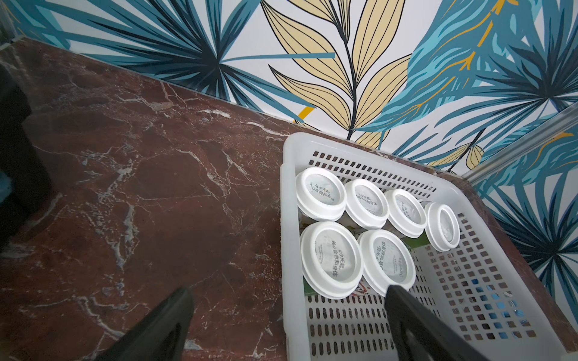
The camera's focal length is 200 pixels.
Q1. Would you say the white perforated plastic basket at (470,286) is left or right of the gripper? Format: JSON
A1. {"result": "right"}

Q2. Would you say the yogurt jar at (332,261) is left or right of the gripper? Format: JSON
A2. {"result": "right"}

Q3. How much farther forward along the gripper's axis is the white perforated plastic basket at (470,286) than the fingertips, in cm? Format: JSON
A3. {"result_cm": 14.5}

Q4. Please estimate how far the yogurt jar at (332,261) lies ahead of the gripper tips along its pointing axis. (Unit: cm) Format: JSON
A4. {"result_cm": 9.0}

